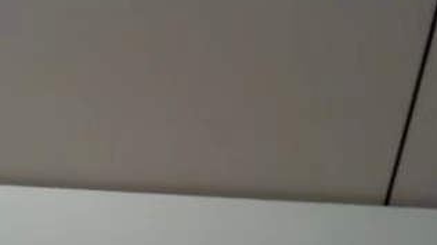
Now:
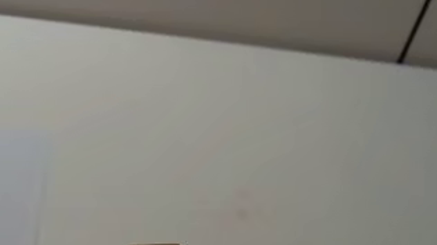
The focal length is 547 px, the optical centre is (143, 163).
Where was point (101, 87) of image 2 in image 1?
out of view
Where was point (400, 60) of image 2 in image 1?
[386, 202]
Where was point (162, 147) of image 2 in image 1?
out of view
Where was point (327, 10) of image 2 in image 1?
[310, 163]
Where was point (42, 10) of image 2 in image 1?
[58, 179]
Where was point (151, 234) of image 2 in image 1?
out of view
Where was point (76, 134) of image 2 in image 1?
out of view
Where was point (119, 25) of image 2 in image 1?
[126, 188]
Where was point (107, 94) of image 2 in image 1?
out of view
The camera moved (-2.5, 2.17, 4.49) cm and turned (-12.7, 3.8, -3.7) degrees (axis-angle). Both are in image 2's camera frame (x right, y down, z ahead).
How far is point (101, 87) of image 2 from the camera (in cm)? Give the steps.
Match in image 1: out of view, so can't triangulate
Depth by eye ≈ 36.3 cm
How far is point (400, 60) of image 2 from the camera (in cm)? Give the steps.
Match in image 1: (386, 202)
Lens distortion: small
Corrected for the turn = (386, 202) rotated by (12.7, -3.8, 3.7) degrees = (346, 95)
Shift in x = 346 - 400 = -54 px
Pixels from centre = 346 - 143 = 203 px
Depth = (focal length * move right - pixels from centre * move ahead) / shift = (547 * (-2.5) - 203 * 4.49) / (-54) = (-1367.5 - 911.47) / (-54) = -2278.97 / (-54) = 42.2 cm
